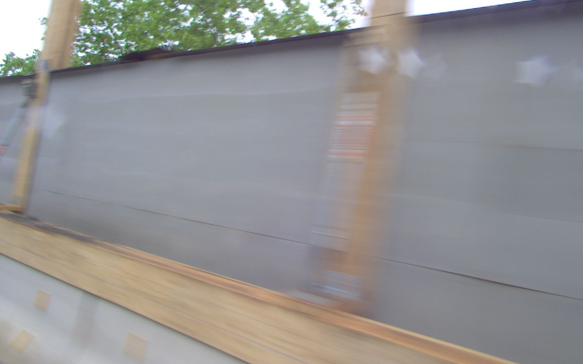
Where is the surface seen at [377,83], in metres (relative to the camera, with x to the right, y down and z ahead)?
(0.49, -0.53, 2.09)

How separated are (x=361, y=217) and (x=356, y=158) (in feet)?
1.05

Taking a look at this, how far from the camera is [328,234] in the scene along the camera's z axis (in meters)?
2.13

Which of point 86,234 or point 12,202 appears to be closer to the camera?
point 86,234

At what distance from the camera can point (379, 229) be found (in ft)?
6.45

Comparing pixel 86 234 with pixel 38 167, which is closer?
pixel 86 234

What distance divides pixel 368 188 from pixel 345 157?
22cm

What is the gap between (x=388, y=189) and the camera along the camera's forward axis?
78.5 inches

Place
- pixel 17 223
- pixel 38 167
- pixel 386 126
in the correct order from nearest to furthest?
pixel 386 126 → pixel 17 223 → pixel 38 167

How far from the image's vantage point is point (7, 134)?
4.21 m

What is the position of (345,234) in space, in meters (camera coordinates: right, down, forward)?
(0.31, 0.29, 2.06)

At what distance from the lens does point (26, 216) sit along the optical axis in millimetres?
3589

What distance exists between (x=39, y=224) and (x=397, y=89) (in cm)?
313

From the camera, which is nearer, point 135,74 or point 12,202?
point 135,74

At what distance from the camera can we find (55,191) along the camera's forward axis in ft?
13.1

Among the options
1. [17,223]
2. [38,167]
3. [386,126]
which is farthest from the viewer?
[38,167]

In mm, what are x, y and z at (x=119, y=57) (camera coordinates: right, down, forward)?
(-1540, -1083, 3566)

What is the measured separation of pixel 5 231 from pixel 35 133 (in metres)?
1.33

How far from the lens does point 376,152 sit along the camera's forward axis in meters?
2.08

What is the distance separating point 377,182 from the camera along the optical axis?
2.04m

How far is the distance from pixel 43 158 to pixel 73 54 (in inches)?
51.1

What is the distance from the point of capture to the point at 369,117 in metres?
2.11

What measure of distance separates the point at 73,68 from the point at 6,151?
4.54 feet
